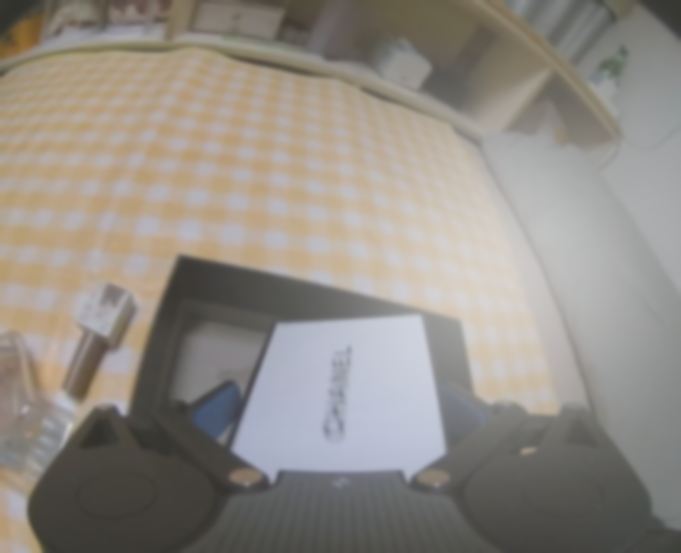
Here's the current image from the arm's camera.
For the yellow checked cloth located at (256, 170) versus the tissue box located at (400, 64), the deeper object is the tissue box.
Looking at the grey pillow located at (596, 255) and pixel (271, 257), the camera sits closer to pixel (271, 257).
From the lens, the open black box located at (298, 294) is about 195 millimeters away.
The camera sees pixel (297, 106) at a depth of 375 millimeters.
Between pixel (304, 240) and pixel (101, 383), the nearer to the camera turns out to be pixel (101, 383).
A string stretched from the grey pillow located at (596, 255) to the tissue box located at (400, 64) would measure 510 millimeters.
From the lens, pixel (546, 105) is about 593 millimeters away.
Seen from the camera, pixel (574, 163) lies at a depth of 488 millimeters.
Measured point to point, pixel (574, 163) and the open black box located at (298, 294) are 677 millimeters apart.
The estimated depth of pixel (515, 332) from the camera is 340 millimeters.
